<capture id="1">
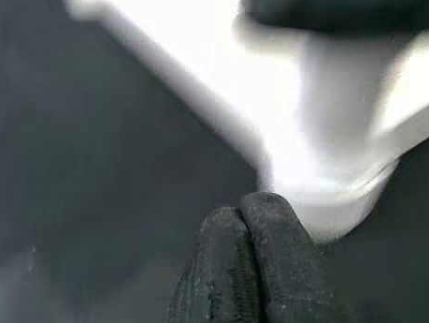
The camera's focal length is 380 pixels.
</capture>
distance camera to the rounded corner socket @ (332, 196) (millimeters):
158
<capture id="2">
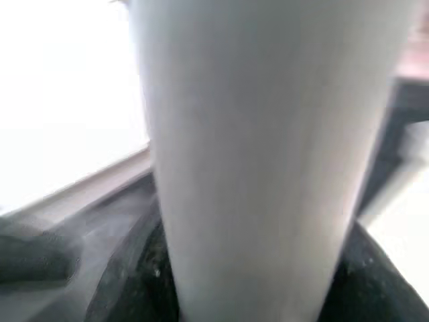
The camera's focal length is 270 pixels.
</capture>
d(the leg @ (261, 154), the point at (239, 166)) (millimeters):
5
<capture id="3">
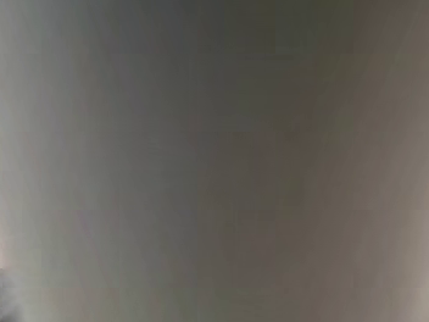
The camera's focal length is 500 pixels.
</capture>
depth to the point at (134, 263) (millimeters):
53
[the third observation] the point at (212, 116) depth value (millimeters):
45
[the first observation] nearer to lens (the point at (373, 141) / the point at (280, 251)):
point at (280, 251)
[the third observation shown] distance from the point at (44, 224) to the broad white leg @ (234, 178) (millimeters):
23
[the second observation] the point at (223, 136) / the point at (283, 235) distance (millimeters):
25
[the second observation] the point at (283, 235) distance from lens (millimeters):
58
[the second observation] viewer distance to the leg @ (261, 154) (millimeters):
53
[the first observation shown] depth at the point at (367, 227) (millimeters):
176
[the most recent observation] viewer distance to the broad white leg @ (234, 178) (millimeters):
47
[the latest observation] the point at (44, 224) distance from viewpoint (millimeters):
55
